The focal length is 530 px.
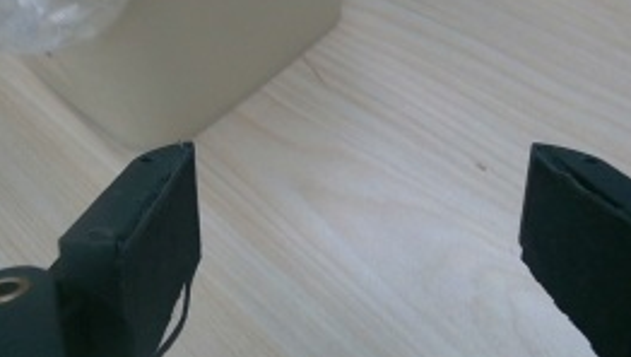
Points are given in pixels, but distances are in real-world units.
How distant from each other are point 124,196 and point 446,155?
6.62 inches

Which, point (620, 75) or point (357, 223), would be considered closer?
point (357, 223)

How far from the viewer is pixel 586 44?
10.33 inches

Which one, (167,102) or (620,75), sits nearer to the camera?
(167,102)

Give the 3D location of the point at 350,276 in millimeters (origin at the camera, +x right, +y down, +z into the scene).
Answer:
(13, 35, 194)

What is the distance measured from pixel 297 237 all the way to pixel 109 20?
10.1cm

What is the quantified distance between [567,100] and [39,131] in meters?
0.241

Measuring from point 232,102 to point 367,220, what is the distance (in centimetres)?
8.3

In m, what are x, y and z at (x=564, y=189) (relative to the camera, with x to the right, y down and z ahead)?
(0.041, 0.002, 0.087)

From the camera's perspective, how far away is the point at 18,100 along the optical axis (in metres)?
0.244

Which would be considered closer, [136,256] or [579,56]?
[136,256]

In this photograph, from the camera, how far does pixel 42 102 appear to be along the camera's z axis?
9.56 inches

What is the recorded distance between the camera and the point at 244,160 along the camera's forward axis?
0.223 m

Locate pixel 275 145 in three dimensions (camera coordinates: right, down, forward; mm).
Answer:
(-17, -14, 227)

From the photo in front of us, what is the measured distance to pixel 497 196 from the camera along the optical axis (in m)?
0.213

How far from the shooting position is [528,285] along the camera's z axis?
0.192 metres

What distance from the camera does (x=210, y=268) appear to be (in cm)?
19.6

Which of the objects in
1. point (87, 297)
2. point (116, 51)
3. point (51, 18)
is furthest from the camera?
point (116, 51)

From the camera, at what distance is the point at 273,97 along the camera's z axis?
243mm

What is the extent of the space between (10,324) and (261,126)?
0.588 ft

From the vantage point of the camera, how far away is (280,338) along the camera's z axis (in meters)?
0.182

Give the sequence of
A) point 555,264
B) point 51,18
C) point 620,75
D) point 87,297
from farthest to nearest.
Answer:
point 620,75 → point 51,18 → point 555,264 → point 87,297

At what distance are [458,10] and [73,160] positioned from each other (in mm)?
207
